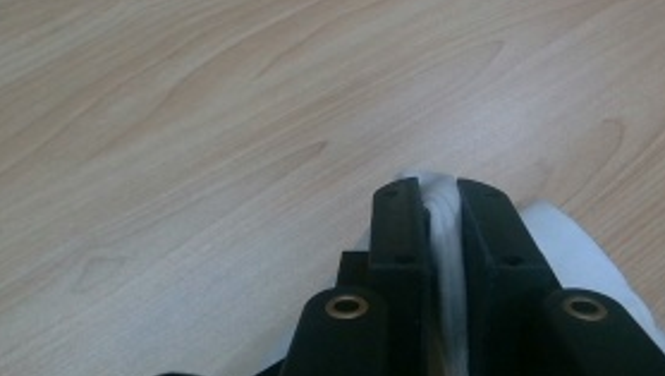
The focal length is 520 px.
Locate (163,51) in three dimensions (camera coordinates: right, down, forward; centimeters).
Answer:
(-7.9, -6.4, 25.1)

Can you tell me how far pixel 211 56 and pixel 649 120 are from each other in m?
0.203

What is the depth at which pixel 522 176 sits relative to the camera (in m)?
0.212

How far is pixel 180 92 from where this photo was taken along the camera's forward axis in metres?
0.241

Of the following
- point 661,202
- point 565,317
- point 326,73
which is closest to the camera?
point 565,317

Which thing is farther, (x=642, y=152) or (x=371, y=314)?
(x=642, y=152)

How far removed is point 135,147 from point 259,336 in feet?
0.326

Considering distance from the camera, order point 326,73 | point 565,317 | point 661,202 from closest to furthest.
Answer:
point 565,317
point 661,202
point 326,73

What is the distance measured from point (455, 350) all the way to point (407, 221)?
0.92 inches

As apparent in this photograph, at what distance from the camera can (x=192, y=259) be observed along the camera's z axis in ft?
0.686

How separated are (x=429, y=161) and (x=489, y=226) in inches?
5.38

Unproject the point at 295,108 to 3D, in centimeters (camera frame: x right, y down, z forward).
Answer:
(-1.6, -3.5, 23.3)

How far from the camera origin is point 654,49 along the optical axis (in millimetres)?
233

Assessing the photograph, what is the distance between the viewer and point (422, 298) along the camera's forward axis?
76 millimetres

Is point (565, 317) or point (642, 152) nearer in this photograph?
point (565, 317)

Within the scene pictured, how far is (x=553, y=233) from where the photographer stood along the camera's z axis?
19.5cm

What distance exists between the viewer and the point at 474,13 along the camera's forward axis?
248 mm

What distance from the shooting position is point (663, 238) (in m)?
0.197

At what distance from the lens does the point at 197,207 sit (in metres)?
0.218

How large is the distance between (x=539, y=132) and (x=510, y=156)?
0.060 feet

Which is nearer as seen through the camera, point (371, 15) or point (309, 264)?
point (309, 264)

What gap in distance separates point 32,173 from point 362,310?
20.7 cm

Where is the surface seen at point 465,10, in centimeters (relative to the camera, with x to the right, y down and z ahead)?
(6.6, -8.8, 24.9)
